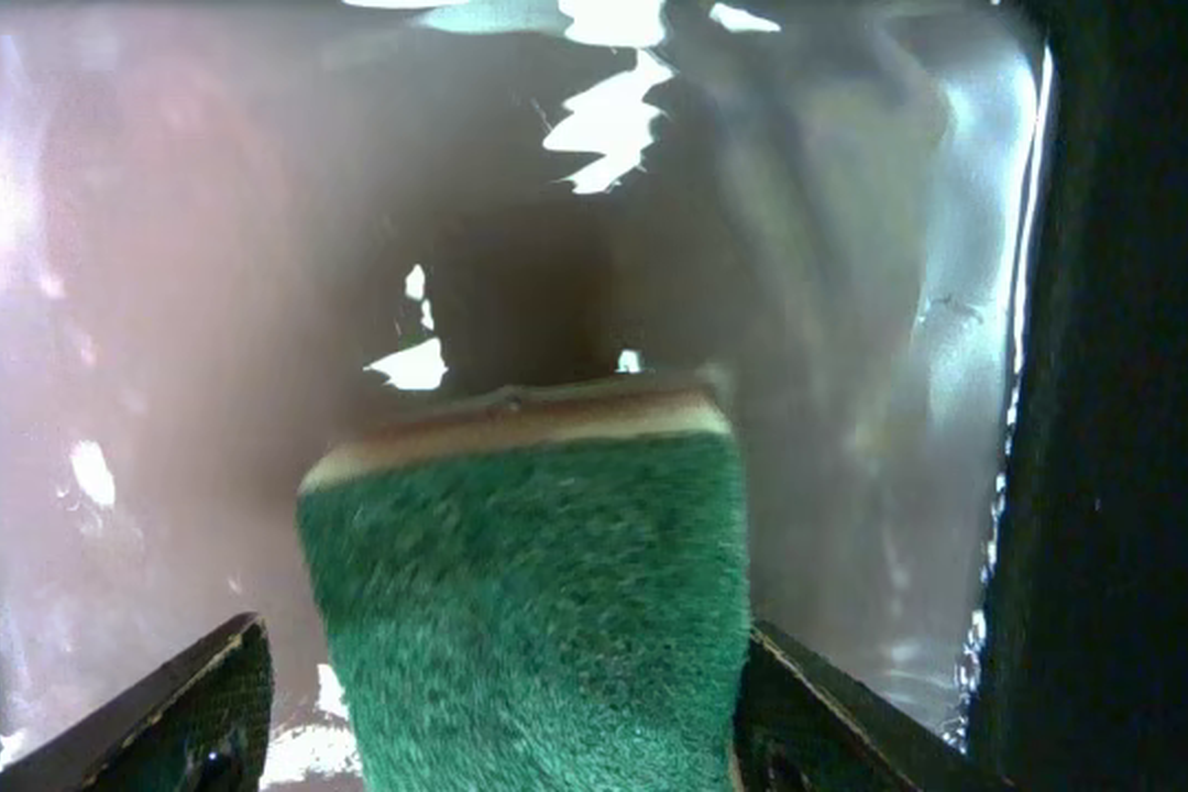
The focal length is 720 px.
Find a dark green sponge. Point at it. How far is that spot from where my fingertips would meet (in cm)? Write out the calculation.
Where the fingertips would meet: at (496, 655), depth ≈ 9.5 cm
Dark green sponge: at (531, 570), depth ≈ 8.4 cm
Ahead = object depth − fingertip depth = 8.4 − 9.5 = -1.1 cm
Right of the fingertips ≈ 0.4 cm
Down from the fingertips ≈ -1.4 cm
Distance = √(ahead² + right² + down²) = √((-1.1)² + 0.4² + (-1.4)²) = 1.8 cm
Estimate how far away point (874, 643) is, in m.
0.119
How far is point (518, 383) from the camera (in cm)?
11.3
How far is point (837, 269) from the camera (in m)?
0.107
